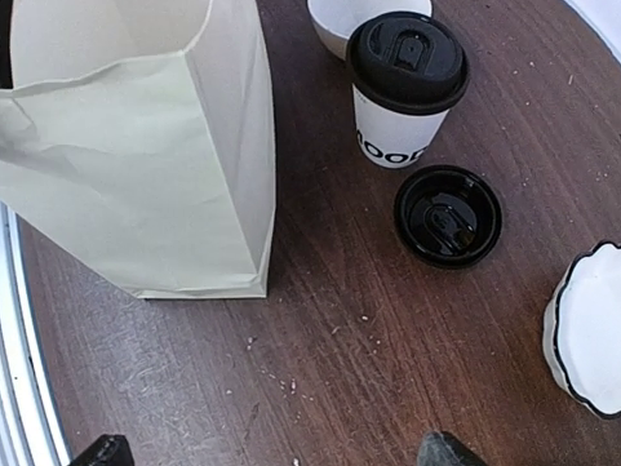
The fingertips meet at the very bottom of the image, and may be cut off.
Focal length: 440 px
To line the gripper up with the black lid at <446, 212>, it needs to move 15 cm right.
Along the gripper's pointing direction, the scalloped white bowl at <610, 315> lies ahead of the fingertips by 17 cm.
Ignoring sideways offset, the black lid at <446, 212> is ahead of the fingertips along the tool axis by 26 cm.
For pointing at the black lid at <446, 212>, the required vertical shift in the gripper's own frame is down.
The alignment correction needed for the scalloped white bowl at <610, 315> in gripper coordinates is 29 cm right and 10 cm down.
